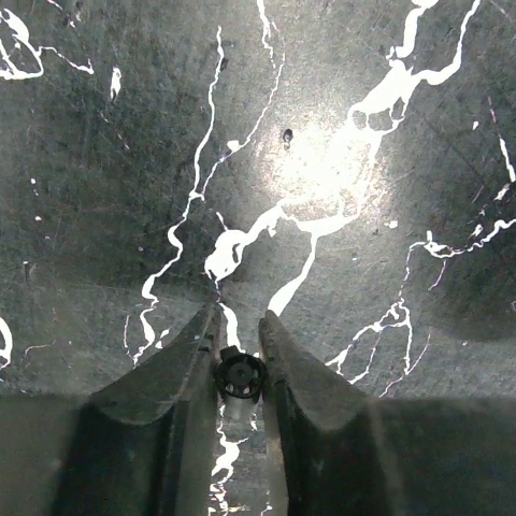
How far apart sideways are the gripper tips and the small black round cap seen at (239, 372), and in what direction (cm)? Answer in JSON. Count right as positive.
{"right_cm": 0.1}
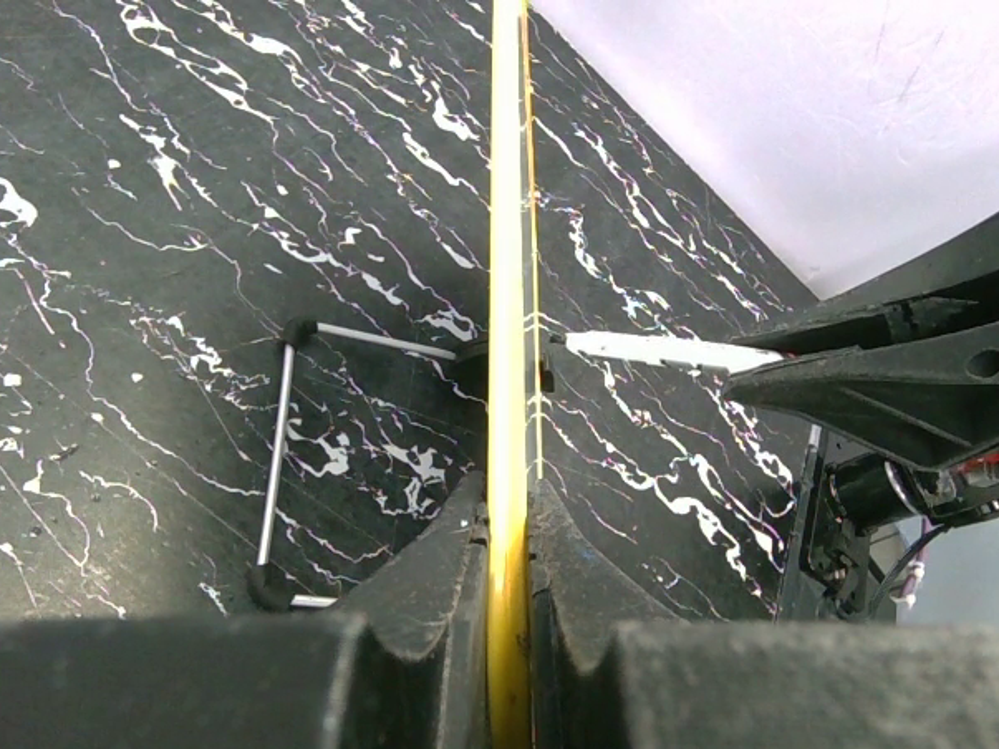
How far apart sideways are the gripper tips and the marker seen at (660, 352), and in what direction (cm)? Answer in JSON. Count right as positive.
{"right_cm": 5.0}
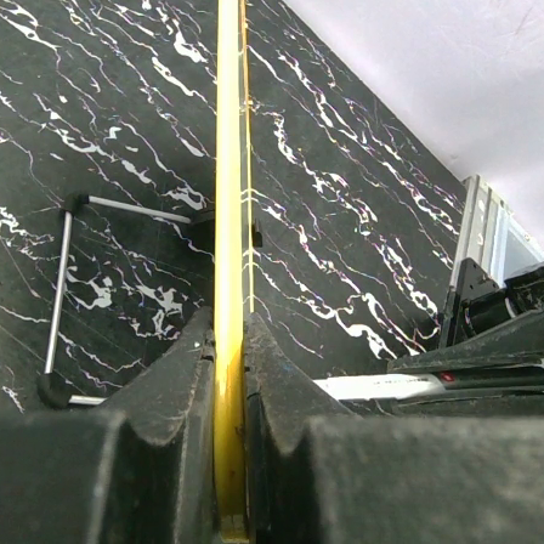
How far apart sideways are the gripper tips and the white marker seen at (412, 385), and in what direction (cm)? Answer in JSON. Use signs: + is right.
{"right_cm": 7.4}
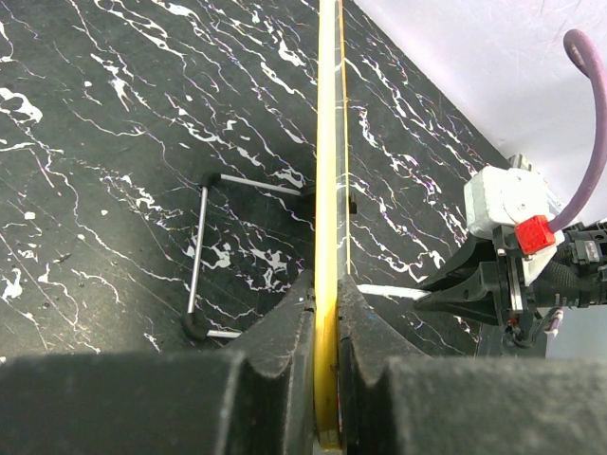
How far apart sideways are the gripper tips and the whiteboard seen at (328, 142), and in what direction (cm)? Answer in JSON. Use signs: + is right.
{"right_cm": 0.1}
